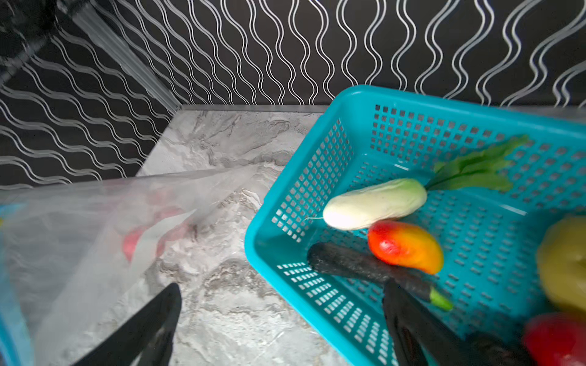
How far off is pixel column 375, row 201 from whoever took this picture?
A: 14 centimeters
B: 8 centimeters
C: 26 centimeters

C

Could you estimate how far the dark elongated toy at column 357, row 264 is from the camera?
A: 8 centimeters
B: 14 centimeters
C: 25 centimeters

C

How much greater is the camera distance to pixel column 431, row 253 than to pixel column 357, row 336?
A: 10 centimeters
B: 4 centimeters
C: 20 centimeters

B

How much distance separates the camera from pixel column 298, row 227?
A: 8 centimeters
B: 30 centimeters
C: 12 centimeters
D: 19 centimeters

B

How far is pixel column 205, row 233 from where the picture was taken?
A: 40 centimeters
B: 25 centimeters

A

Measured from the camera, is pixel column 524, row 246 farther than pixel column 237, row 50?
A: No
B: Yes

A

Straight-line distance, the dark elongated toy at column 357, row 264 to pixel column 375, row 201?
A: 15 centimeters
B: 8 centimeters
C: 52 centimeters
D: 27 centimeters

B

